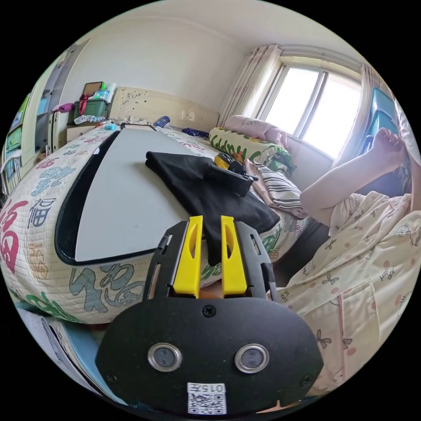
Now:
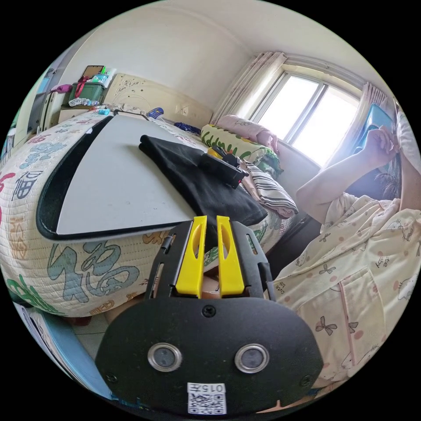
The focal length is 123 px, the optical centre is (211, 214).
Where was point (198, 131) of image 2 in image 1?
[207, 135]
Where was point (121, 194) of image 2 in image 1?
[129, 218]
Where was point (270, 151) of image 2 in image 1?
[281, 149]
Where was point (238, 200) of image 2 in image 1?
[246, 210]
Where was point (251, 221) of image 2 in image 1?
[262, 229]
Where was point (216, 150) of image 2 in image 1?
[223, 157]
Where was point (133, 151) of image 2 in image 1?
[140, 168]
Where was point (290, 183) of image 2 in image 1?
[304, 179]
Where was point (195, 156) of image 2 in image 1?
[202, 166]
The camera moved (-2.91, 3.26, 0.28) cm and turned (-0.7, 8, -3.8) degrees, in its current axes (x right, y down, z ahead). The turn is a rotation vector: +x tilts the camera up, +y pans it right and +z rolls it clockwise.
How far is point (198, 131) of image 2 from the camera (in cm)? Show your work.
Match in image 1: (207, 135)
Lens distortion: too large to triangulate
Estimated depth ≈ 255.4 cm
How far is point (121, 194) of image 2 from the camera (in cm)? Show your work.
Match in image 1: (129, 218)
Lens distortion: too large to triangulate
Estimated depth ≈ 20.1 cm
